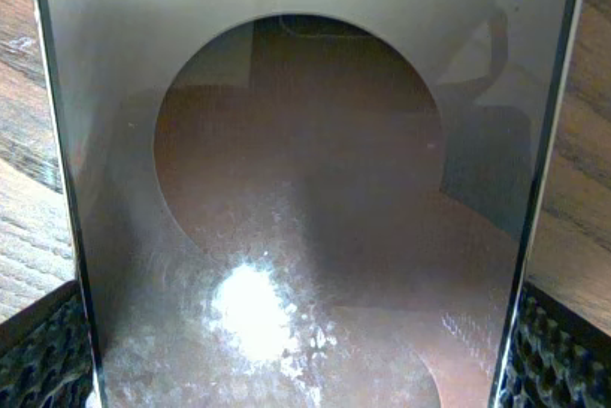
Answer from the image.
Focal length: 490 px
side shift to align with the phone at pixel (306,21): right by 0.2 cm
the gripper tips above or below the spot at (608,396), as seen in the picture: above
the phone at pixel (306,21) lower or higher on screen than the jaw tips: higher
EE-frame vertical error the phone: up by 5.5 cm
